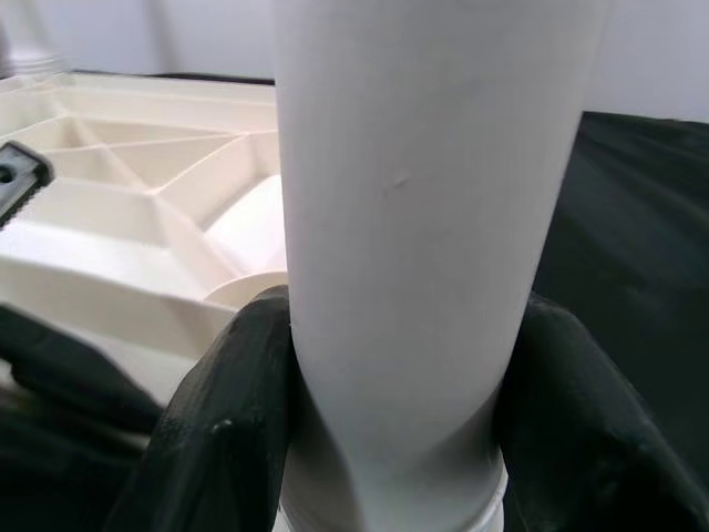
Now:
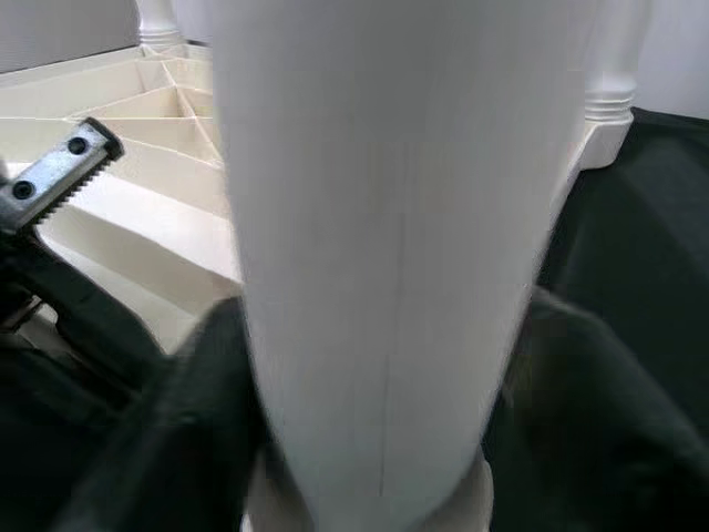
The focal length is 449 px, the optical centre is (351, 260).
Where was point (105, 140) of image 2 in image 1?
[35, 164]
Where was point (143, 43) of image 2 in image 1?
[18, 74]
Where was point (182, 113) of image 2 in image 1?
[81, 143]
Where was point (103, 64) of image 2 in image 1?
out of view
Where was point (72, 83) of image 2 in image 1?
out of view
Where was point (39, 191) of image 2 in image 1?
out of view
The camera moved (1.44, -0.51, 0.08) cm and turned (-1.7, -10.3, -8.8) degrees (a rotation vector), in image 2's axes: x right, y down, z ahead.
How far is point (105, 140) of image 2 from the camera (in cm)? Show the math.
In image 1: (35, 164)
Lens distortion: small
Without the rotation = (35, 164) rotated by (1.7, 10.3, 8.8) degrees = (158, 123)
Shift in x = 158 - 105 = 53 px
Pixels from centre = 158 - 351 = -193 px
Depth = (focal length · move right - pixels from centre · move ahead) / shift = (449 · 1.44 - (-193) · 0.08) / 53 = (646.56 - (-15.44)) / 53 = 662 / 53 = 12.5 cm
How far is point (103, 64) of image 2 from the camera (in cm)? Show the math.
In image 1: out of view, so can't triangulate
Depth ≈ 45.2 cm
